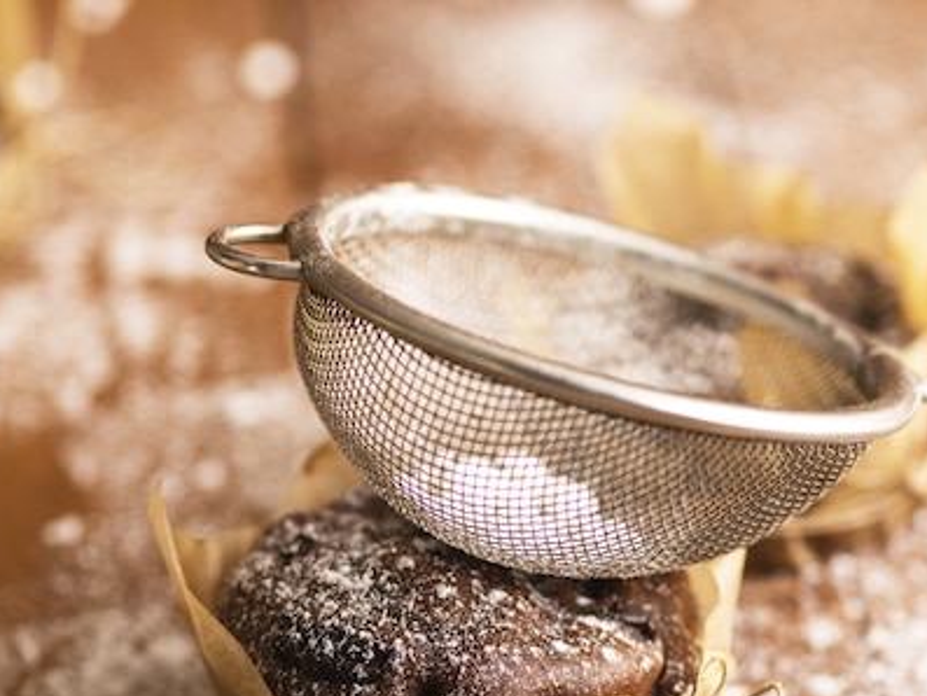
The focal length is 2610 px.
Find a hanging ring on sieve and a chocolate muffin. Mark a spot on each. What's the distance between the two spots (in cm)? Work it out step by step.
Hanging ring on sieve: pixel (246, 258), depth ≈ 37.1 cm
Chocolate muffin: pixel (437, 624), depth ≈ 37.0 cm
Gap across the image ≈ 5.9 cm
Depth gap = 37.1 − 37.0 = 0.1 cm
Straight-line distance = √(gap across the image² + depth gap²) = √(5.9² + 0.1²) = 5.9 cm
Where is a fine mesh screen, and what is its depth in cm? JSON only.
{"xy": [552, 442], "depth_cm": 36.5}
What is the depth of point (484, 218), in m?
0.420
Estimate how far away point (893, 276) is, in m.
0.466
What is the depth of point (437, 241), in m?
0.418
